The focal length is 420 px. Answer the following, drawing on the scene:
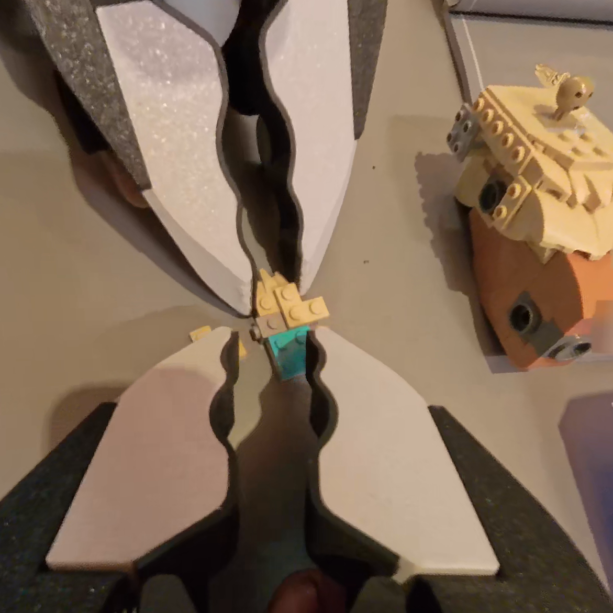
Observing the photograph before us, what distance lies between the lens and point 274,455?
14.4 centimetres

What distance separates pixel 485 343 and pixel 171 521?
15.2cm

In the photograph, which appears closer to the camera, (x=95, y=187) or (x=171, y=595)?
(x=171, y=595)

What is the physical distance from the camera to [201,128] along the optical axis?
12.3 cm

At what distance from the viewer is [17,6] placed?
199 millimetres

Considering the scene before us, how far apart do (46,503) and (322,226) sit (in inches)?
4.53

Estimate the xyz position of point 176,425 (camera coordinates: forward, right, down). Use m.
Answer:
(0.083, -0.028, 0.025)

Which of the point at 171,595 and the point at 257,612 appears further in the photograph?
the point at 257,612

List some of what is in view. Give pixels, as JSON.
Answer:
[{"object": "loose plate", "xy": [200, 333]}]

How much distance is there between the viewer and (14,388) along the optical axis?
134 mm

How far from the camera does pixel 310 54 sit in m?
0.131

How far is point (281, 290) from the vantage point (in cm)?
15.8

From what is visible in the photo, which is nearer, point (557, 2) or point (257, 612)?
point (257, 612)

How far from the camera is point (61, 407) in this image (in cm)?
13.5

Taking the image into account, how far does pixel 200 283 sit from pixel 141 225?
3.4 centimetres

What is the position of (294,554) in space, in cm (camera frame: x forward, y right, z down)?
(13.2, -0.5, 8.5)

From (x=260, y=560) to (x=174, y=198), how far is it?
11.8cm

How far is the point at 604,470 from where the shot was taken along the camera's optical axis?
0.554ft
